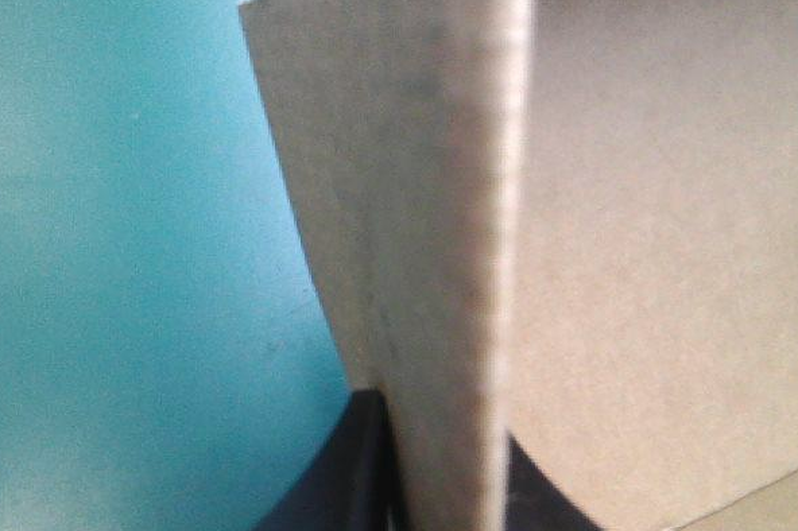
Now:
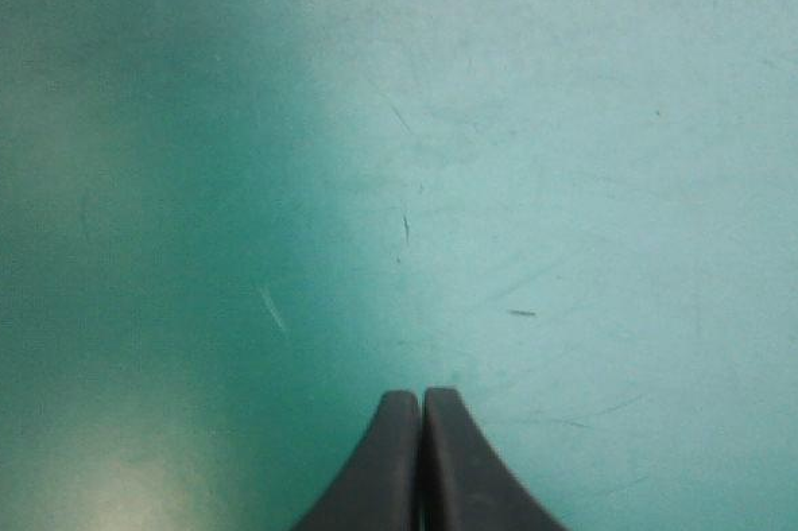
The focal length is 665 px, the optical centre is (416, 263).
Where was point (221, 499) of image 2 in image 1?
out of view
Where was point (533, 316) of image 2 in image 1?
out of view
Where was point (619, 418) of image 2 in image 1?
out of view
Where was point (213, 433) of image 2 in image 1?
out of view
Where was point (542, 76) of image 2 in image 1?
out of view
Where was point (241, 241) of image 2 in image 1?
out of view
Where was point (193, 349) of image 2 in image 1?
out of view
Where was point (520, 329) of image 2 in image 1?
out of view
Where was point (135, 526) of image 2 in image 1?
out of view
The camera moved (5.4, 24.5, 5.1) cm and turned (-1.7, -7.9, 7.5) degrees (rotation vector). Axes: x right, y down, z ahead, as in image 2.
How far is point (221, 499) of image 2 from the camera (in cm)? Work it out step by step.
Same point in image 1: out of view, so can't triangulate
Depth ~ 21.8 cm
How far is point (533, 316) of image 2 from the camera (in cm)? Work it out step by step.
Same point in image 1: out of view, so can't triangulate
Depth ~ 23.2 cm
